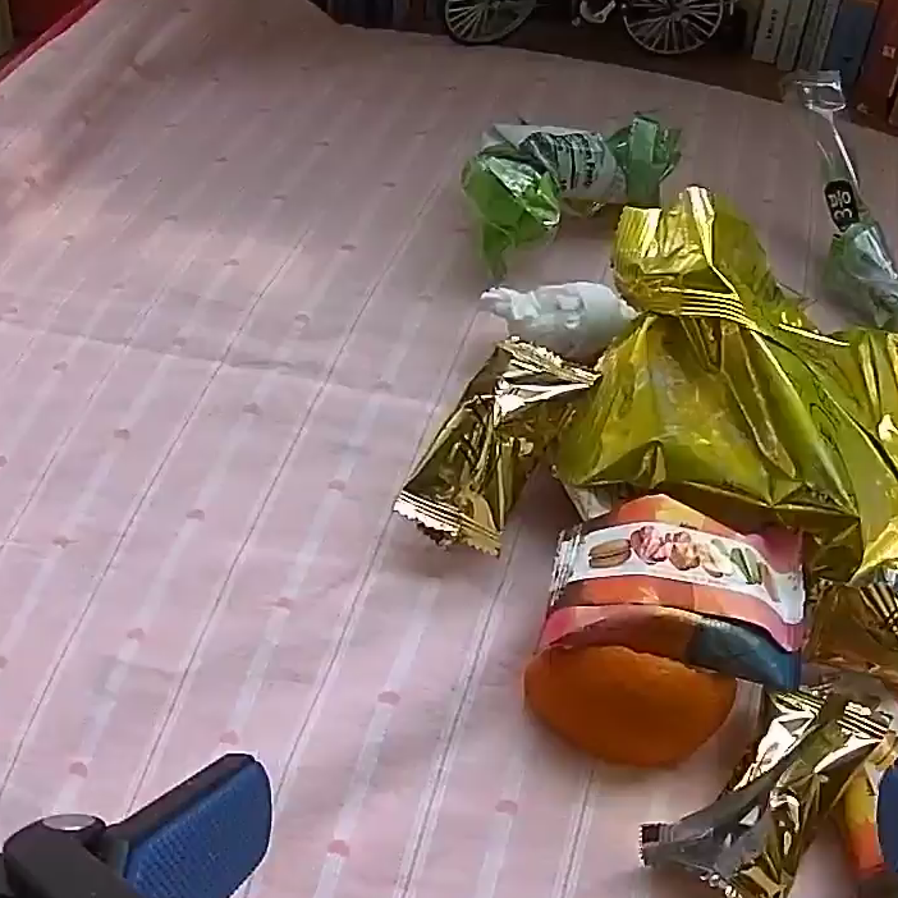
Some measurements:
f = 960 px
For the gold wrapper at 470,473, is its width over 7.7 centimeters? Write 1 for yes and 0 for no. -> 0
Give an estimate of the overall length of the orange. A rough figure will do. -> A ruler laid along the orange would read about 6 centimeters.
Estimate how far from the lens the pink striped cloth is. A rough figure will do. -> The pink striped cloth appears at a camera distance of 31 centimeters.
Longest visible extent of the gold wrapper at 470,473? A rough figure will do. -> Measured along its longest side, the gold wrapper at 470,473 is about 8 centimeters.
